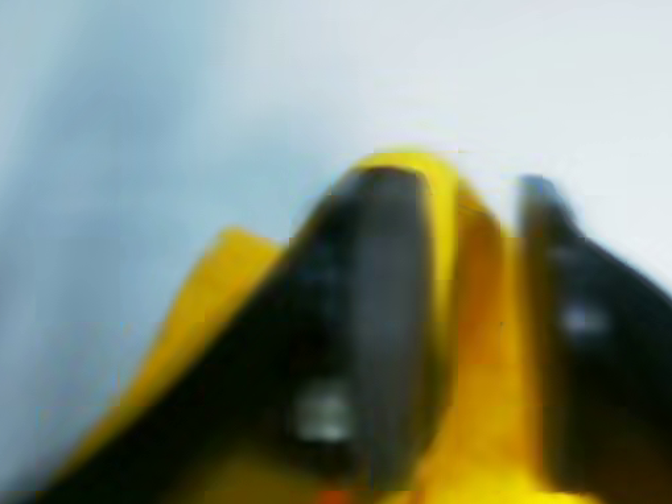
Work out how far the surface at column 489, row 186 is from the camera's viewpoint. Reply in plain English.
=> From where the picture was taken, the surface at column 489, row 186 is about 10.9 in away.
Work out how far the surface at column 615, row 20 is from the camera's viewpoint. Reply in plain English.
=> From where the picture was taken, the surface at column 615, row 20 is about 12.5 in away.
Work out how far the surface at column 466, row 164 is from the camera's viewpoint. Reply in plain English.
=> From where the picture was taken, the surface at column 466, row 164 is about 11.0 in away.
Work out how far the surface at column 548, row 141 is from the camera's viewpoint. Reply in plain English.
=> From where the picture was taken, the surface at column 548, row 141 is about 11.3 in away.
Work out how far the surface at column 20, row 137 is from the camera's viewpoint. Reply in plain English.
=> From where the picture was taken, the surface at column 20, row 137 is about 10.8 in away.
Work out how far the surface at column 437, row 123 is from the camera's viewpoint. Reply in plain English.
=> From where the picture was taken, the surface at column 437, row 123 is about 11.3 in away.
